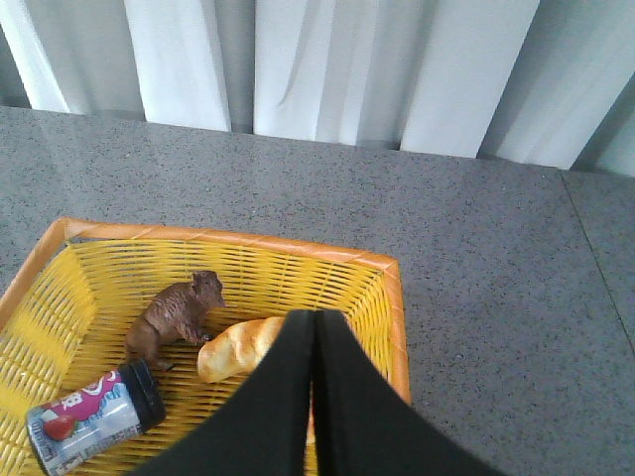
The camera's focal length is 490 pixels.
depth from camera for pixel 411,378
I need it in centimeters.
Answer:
Roughly 42 centimeters.
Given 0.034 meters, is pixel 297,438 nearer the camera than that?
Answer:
Nope.
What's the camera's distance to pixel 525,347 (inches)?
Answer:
It's about 18 inches away.
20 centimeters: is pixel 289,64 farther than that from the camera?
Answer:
Yep.
